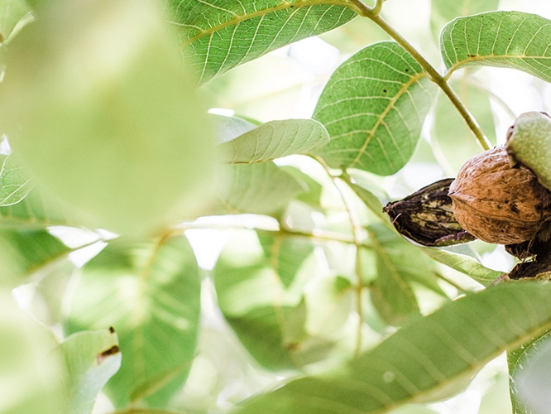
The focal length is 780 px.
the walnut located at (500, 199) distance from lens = 27.6 centimeters.
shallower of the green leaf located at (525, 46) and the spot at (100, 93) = The spot at (100, 93).
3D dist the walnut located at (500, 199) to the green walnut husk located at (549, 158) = 2.6 centimeters.
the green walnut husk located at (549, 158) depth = 25.8 centimeters.
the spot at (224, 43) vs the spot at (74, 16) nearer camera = The spot at (74, 16).
